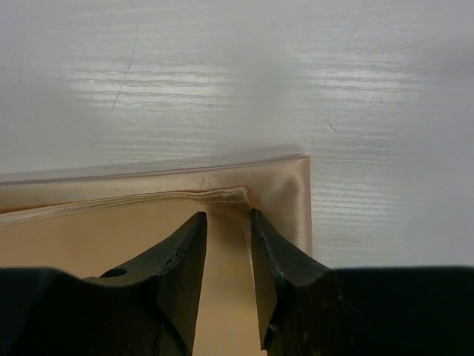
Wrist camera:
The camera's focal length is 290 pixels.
Looking at the gripper, is the napkin at 149,185 off to its left or its right? -> left
depth from camera for the napkin at 149,185
Round it. Say it as you would aloud. -> sixteen centimetres
